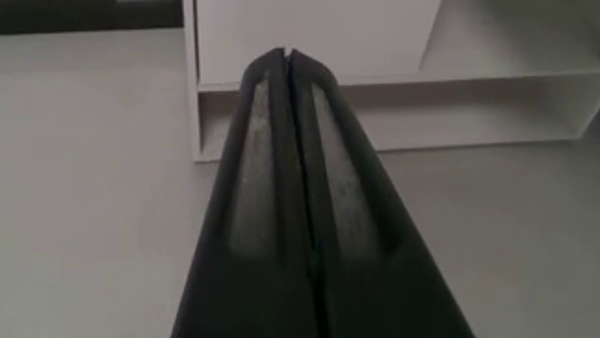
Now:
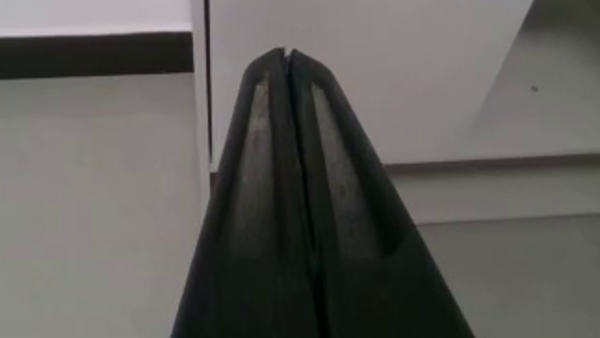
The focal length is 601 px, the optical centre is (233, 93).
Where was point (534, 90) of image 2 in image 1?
[483, 24]
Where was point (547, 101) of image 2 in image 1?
[494, 33]
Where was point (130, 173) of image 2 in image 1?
[127, 111]
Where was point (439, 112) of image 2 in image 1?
[394, 30]
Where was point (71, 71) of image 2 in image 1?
[72, 25]
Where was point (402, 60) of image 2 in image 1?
out of view
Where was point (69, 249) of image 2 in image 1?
[73, 174]
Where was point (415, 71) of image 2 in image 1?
out of view
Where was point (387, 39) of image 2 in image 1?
out of view
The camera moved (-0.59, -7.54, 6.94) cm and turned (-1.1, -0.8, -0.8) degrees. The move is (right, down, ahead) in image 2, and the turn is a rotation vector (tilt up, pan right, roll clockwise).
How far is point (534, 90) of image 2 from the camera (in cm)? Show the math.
Match in image 1: (483, 24)
Lens distortion: small
Without the rotation = (483, 24) rotated by (1.1, 0.8, 0.8) degrees = (495, 15)
Shift in y = 15 - 90 = -75 px
Pixels from centre = 15 - 93 = -78 px
Depth = (focal length × move down - pixels from centre × move ahead) / shift = (601 × (-7.54) - (-78) × 6.94) / (-75) = (-4531.54 - (-541.32)) / (-75) = -3990.22 / (-75) = 53.2 cm
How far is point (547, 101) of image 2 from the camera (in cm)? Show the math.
Match in image 1: (494, 33)
Lens distortion: small
Without the rotation = (494, 33) rotated by (1.1, 0.8, 0.8) degrees = (505, 25)
Shift in y = 25 - 101 = -76 px
Pixels from centre = 25 - 93 = -68 px
Depth = (focal length × move down - pixels from centre × move ahead) / shift = (601 × (-7.54) - (-68) × 6.94) / (-76) = (-4531.54 - (-471.92)) / (-76) = -4059.62 / (-76) = 53.4 cm
